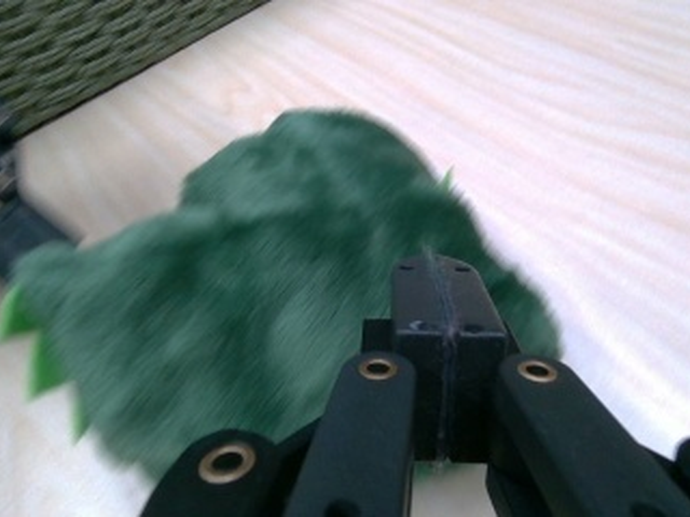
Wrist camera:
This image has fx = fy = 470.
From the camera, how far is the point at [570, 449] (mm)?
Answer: 52
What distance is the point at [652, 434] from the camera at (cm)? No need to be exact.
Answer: 15
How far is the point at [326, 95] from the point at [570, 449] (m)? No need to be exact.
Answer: 0.26
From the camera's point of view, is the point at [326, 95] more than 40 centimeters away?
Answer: No.
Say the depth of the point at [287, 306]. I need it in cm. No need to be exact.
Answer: 11
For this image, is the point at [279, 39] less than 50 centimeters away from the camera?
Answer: Yes.
